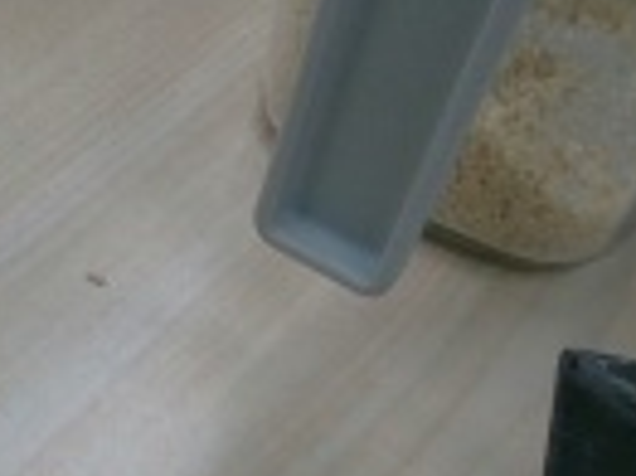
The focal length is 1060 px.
1. point (80,2) or point (322,410) nearer to camera
point (322,410)
2. Looking at this photo, what's the depth of point (2,196)? Answer in millimeters. Number only.
180
3. How far into the scene is point (269,143), counting from the camera? Answer in millimeters. Number only.
203
4. dist point (322,410) to point (269,143)? Answer in millimeters. Number only.
59
5. Under 240 mm from the camera, point (337,376)?
Yes
6. For this image, is point (405,366) less than 420 mm away from the camera?
Yes
7. Point (7,293) closer than 97 mm to the lens?
No
